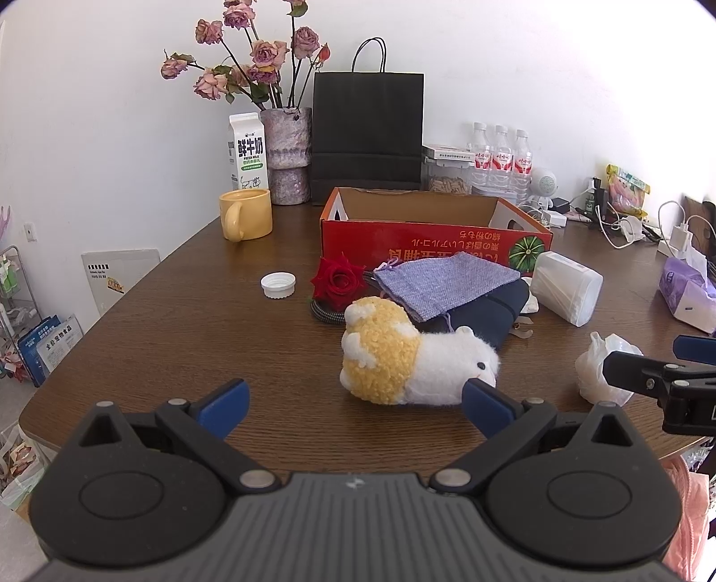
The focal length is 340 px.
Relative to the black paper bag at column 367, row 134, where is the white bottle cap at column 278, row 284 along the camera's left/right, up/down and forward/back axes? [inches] left 4.6 in; down 14.1 in; back 12.3 in
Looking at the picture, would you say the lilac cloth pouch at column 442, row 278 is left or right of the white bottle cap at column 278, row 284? right
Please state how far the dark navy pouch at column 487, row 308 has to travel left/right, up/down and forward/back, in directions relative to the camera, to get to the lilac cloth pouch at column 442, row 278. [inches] left 1.2 in; up 1.3 in; forward 2.4 in
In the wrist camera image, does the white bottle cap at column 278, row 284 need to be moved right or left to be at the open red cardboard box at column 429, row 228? right
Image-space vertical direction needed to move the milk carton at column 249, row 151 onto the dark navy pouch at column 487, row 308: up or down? down
